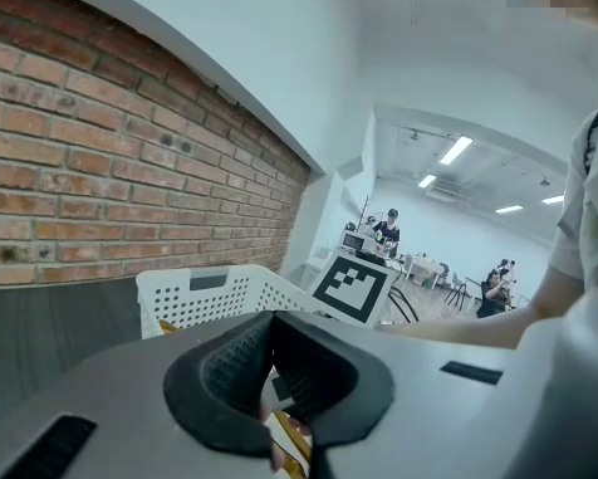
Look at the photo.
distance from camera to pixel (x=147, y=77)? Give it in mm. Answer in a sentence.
Pixel (x=147, y=77) has a depth from the camera of 294 mm.

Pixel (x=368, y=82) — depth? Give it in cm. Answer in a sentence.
Pixel (x=368, y=82) appears at a camera distance of 130.0 cm.

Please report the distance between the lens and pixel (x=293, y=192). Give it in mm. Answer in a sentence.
Pixel (x=293, y=192) has a depth from the camera of 1330 mm.

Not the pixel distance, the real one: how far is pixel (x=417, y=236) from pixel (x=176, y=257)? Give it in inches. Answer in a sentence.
The distance from pixel (x=417, y=236) to pixel (x=176, y=257) is 251.9 in.

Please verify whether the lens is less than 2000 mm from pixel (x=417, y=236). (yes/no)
No.

